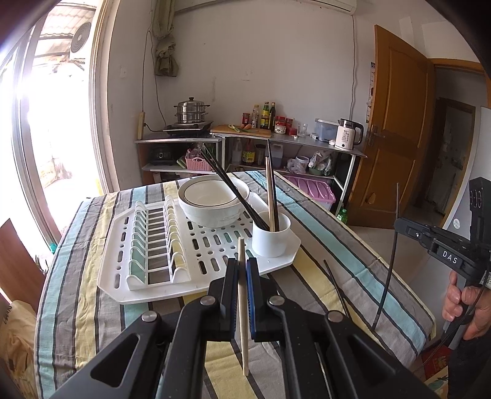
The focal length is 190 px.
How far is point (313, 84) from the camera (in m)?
1.31
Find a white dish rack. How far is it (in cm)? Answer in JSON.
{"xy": [157, 254], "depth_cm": 33.1}
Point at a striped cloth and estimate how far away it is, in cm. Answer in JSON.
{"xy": [353, 262], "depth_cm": 34.6}
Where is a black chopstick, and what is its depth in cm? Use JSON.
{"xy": [275, 212], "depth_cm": 35.4}
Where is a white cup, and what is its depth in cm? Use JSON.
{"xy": [268, 244], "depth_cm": 32.2}
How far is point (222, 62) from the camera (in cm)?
129.4
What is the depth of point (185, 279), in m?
0.28
